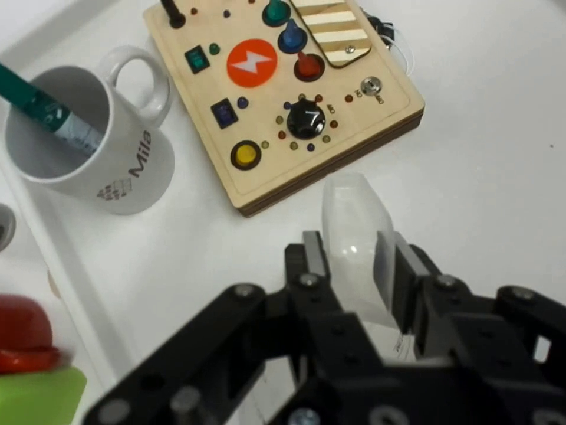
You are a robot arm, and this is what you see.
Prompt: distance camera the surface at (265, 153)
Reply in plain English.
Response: In this image, the depth of the surface at (265, 153) is roughly 31.4 centimeters.

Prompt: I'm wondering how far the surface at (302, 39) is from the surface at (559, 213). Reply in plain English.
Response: Between the surface at (559, 213) and the surface at (302, 39), the distance is 21.7 centimeters.

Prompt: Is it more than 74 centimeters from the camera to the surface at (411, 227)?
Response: no

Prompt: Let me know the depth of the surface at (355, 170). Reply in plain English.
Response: Measured from the camera, the surface at (355, 170) is 32.9 centimeters away.

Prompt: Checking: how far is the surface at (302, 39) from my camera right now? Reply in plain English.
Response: The camera sees the surface at (302, 39) at a depth of 32.6 centimeters.

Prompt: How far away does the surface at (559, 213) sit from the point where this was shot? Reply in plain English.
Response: From the lens, the surface at (559, 213) is about 29.7 centimeters away.

